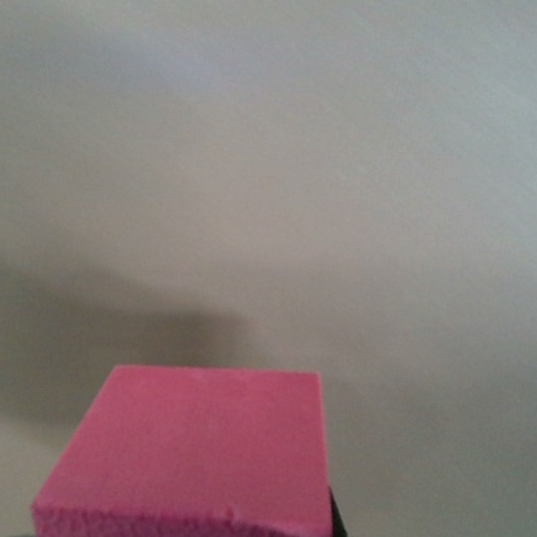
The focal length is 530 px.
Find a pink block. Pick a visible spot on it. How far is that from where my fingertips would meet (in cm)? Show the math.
Where the fingertips would meet: at (206, 524), depth ≈ 16.4 cm
Pink block: at (182, 506), depth ≈ 10.4 cm
Forward = object depth - fingertip depth = 10.4 - 16.4 = -6.0 cm
Right of the fingertips ≈ -0.1 cm
Down from the fingertips ≈ -2.6 cm
Distance = sqrt(forward^2 + right^2 + down^2) = sqrt((-6.0)^2 + (-0.1)^2 + (-2.6)^2) = 6.5 cm
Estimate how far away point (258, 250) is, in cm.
18.6
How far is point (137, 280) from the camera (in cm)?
19.3
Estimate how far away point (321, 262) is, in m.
0.187
